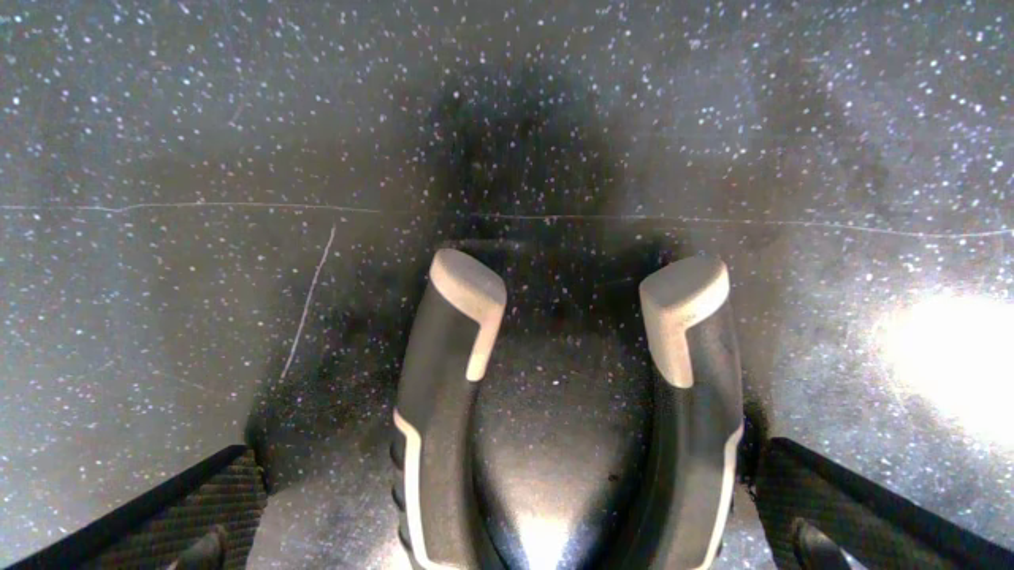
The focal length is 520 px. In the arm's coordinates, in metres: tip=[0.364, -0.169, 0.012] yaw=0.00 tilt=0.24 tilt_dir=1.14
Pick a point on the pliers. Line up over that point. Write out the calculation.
Pliers: at (452, 395)
Going straight down, the gripper lands at: (496, 472)
Error right in the image ≈ -0.007 m
Error up in the image ≈ 0.024 m
Image right, in the arm's axes = (cos(yaw), sin(yaw)) = (cos(0.00), sin(0.00)) = (1.000, 0.000)
Image up, in the arm's axes = (-sin(yaw), cos(yaw)) = (0.000, 1.000)
Move = error right × image right + error up × image up = -0.007 × (1.000, 0.000) + 0.024 × (0.000, 1.000) = (-0.007, 0.024) m
New position = tip + move = (0.364, -0.169) + (-0.007, 0.024) = (0.357, -0.145) m
Length of the move = √((-0.007)² + 0.024²) = 0.025 m
Already lined up (within 0.02 m)? 0.025 ≥ 0.02, so no
